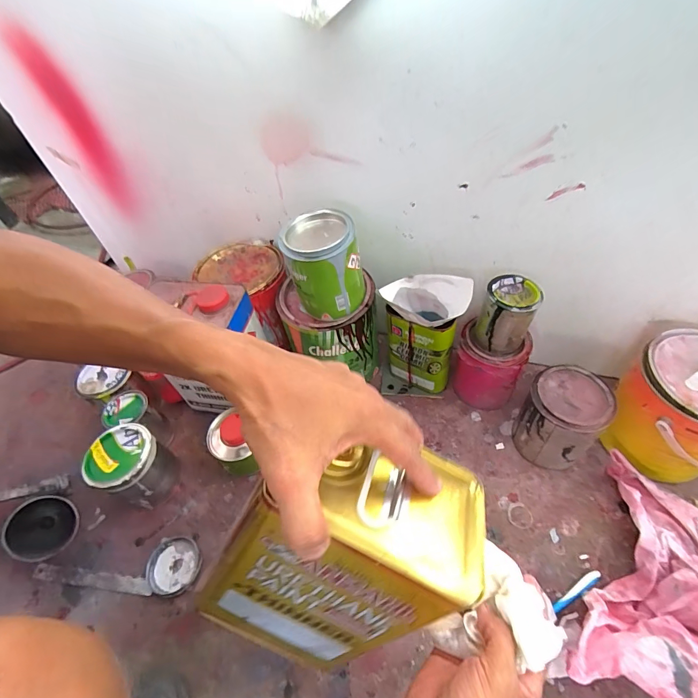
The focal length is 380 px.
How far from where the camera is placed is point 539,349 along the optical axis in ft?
2.246

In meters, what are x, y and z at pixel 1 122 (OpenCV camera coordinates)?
(-1.380, -0.899, 1.538)

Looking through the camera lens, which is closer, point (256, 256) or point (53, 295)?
point (53, 295)

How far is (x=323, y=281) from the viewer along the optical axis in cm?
54.7

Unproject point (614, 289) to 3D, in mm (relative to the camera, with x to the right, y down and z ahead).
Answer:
(400, -89, 572)

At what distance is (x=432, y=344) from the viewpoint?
0.613 m

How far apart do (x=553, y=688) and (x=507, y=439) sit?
0.318 metres

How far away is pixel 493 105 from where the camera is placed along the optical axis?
44.2cm

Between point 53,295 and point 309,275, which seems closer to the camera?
point 53,295

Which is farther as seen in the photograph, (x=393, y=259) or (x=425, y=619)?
(x=393, y=259)

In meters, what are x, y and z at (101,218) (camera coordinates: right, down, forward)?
(-0.565, -0.298, 0.878)

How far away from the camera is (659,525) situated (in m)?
0.527

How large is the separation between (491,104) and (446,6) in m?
0.108

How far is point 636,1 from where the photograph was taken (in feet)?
1.150

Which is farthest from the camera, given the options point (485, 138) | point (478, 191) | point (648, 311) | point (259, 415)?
point (648, 311)

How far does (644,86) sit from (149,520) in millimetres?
881

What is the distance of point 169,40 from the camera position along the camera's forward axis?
54.6 centimetres

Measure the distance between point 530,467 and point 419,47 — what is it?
0.591 meters

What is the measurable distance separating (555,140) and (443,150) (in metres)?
0.133

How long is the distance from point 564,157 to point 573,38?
0.389 feet

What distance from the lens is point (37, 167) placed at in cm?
160.2

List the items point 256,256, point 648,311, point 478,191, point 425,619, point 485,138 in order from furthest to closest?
point 256,256, point 648,311, point 478,191, point 485,138, point 425,619

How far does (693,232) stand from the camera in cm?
48.1
